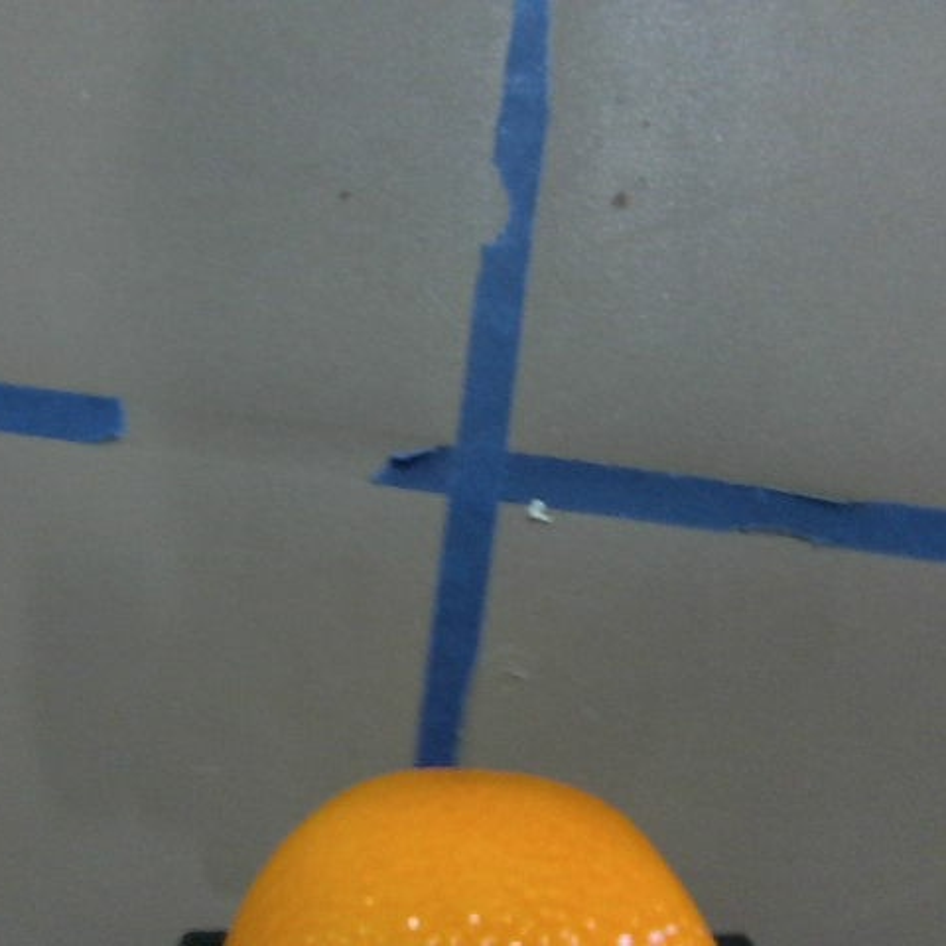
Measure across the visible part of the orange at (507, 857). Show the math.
Physical span ≈ 6.7 cm
Edge pixels: (272, 857), (661, 857)
Apparent span = 661 − 272 = 389 px
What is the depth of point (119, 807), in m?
0.179
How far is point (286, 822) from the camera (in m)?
0.176
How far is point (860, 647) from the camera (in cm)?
16.9
